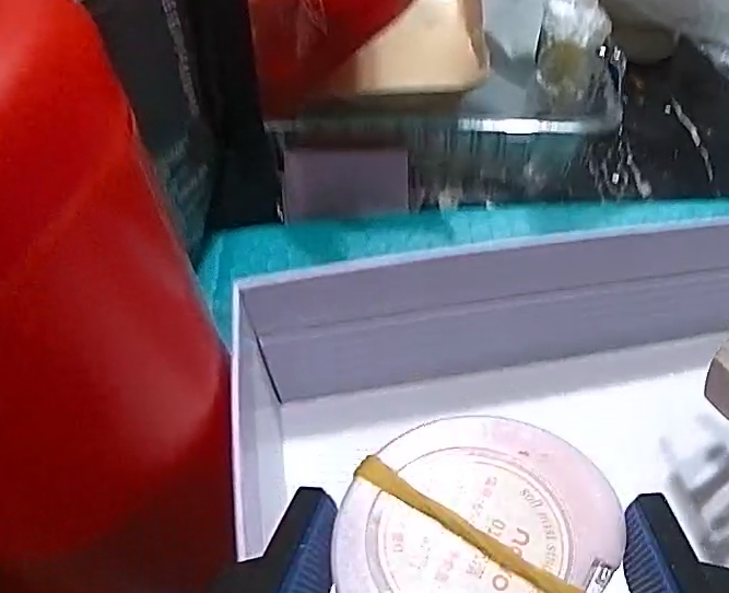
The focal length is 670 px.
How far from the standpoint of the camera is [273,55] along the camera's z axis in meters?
0.23

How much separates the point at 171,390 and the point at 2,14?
79 mm

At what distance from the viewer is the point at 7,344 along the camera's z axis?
0.09 meters

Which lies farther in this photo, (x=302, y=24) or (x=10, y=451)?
(x=302, y=24)

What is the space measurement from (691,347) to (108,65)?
0.20 metres

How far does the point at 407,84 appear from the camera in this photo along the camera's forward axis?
0.22 m

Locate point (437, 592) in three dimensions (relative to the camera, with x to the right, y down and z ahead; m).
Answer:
(0.011, 0.049, 0.103)

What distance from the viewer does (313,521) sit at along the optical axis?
0.11 meters

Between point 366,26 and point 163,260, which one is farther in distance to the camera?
point 366,26

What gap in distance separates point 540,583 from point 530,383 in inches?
4.28

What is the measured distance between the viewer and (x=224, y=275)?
25.2cm

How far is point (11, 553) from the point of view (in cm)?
10.7

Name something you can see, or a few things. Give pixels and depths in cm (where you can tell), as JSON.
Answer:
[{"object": "white box", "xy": [565, 301], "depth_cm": 19.1}, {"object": "yellow rubber band", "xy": [484, 543]}]

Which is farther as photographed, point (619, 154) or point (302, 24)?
point (619, 154)

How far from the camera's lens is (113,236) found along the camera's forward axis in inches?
4.29

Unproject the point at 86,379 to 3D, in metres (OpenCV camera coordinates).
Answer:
(-0.048, 0.013, 0.108)

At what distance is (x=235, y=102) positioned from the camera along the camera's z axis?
0.23 m

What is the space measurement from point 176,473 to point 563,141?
0.20 meters
